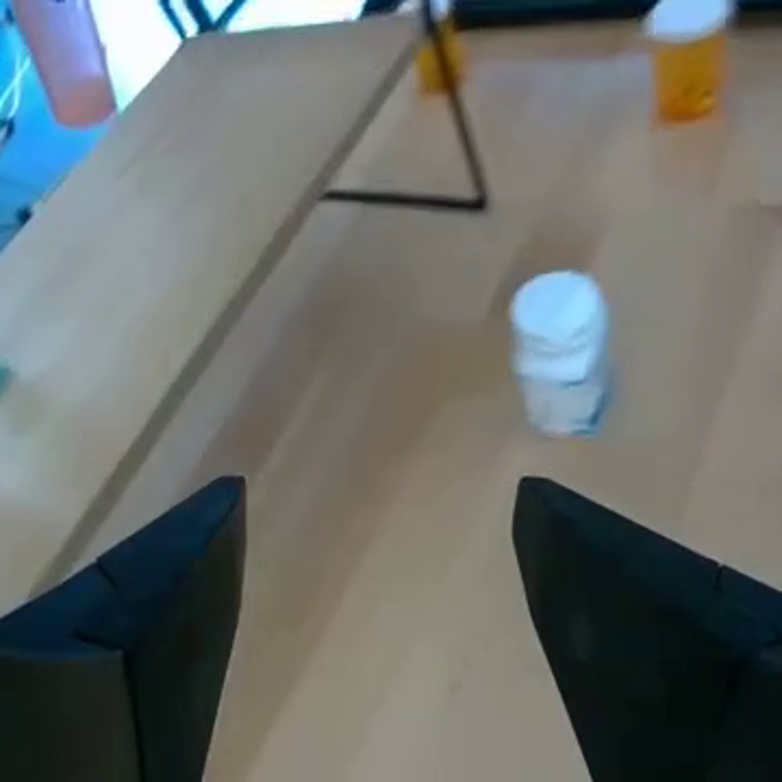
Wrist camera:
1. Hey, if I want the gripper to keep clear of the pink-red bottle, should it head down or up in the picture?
down
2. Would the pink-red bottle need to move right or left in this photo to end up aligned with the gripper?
right
